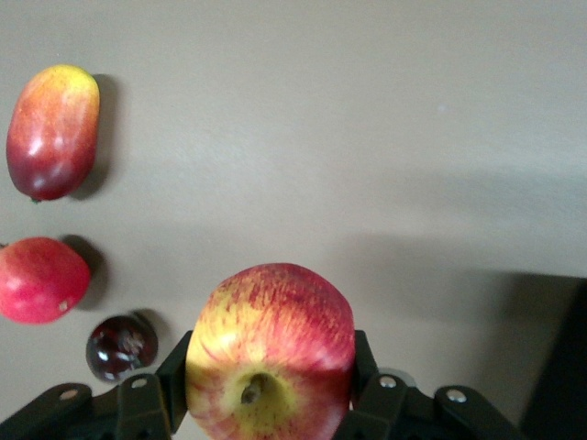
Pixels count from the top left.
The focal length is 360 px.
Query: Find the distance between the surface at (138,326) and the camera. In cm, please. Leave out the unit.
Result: 32.1
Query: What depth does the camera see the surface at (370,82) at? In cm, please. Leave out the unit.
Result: 29.3
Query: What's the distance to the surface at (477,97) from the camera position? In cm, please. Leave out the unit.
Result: 28.1
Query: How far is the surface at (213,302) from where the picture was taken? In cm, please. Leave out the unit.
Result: 13.3
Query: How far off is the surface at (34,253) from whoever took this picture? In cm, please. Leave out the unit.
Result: 30.5
